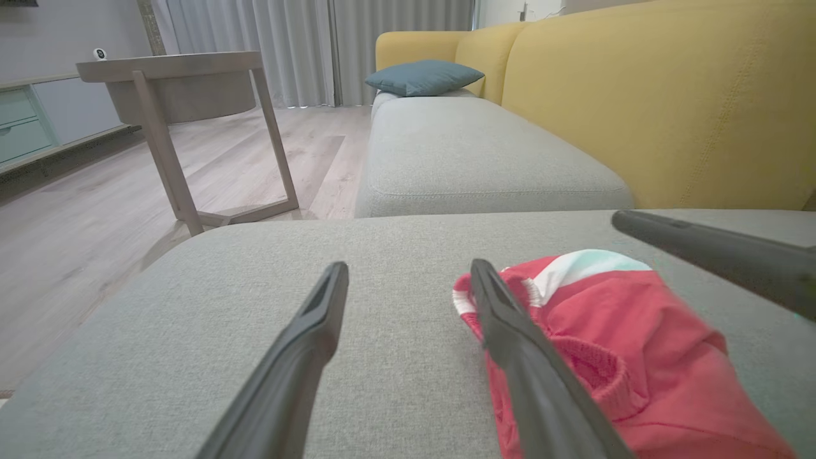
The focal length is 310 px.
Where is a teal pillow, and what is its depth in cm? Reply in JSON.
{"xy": [417, 78], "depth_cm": 152.0}
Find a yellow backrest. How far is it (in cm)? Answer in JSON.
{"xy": [667, 81], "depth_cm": 57.1}
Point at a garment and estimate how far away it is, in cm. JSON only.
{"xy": [644, 352], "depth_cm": 16.5}
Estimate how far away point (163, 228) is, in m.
1.154
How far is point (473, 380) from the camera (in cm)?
20.4
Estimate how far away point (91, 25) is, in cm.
208.3
